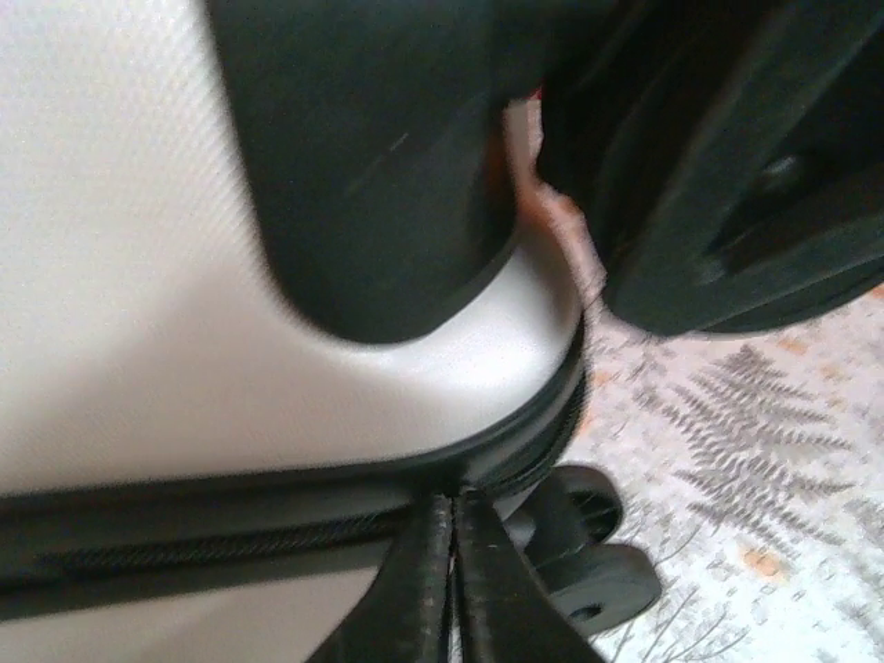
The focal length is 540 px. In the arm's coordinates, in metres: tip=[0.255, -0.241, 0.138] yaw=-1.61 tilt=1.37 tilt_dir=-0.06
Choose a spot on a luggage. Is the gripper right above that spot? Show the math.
Luggage: pixel (125, 276)
Going straight down, the gripper lands at: (452, 515)
Gap right in the picture ≈ -0.042 m
Gap up in the picture ≈ -0.003 m
Picture right, in the arm's axes = (cos(yaw), sin(yaw)) = (cos(-1.61), sin(-1.61)) = (-0.039, -0.999)
Picture up, in the arm's axes = (-sin(yaw), cos(yaw)) = (0.999, -0.039)
Move = gap right × picture right + gap up × picture up = -0.042 × (-0.039, -0.999) + (-0.003) × (0.999, -0.039) = (-0.001, 0.042) m
Goal = tip + move = (0.255, -0.241) + (-0.001, 0.042) = (0.254, -0.199) m
Distance to move = √((-0.001)² + 0.042²) = 0.042 m
Lined up (within 0.02 m)? 0.042 ≥ 0.02, so no
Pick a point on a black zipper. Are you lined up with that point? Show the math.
Black zipper: pixel (207, 542)
Going straight down, the gripper lands at: (452, 515)
Gap right in the picture ≈ -0.043 m
Gap up in the picture ≈ -0.005 m
Picture right, in the arm's axes = (cos(yaw), sin(yaw)) = (cos(-1.61), sin(-1.61)) = (-0.039, -0.999)
Picture up, in the arm's axes = (-sin(yaw), cos(yaw)) = (0.999, -0.039)
Move = gap right × picture right + gap up × picture up = -0.043 × (-0.039, -0.999) + (-0.005) × (0.999, -0.039) = (-0.003, 0.043) m
Goal = tip + move = (0.255, -0.241) + (-0.003, 0.043) = (0.252, -0.198) m
Distance to move = √((-0.003)² + 0.043²) = 0.043 m
Lined up (within 0.02 m)? 0.043 ≥ 0.02, so no
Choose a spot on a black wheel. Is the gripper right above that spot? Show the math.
Black wheel: pixel (587, 553)
Going straight down, the gripper lands at: (452, 515)
Gap right in the picture ≈ 0.052 m
Gap up in the picture ≈ 0.040 m, after correcting for the viewing angle (in raw pixels, the point is below the landing spot)
Picture right, in the arm's axes = (cos(yaw), sin(yaw)) = (cos(-1.61), sin(-1.61)) = (-0.039, -0.999)
Picture up, in the arm's axes = (-sin(yaw), cos(yaw)) = (0.999, -0.039)
Move = gap right × picture right + gap up × picture up = 0.052 × (-0.039, -0.999) + 0.040 × (0.999, -0.039) = (0.038, -0.054) m
Goal = tip + move = (0.255, -0.241) + (0.038, -0.054) = (0.293, -0.295) m
Distance to move = √(0.038² + (-0.054)²) = 0.066 m
Lined up (within 0.02 m)? 0.066 ≥ 0.02, so no
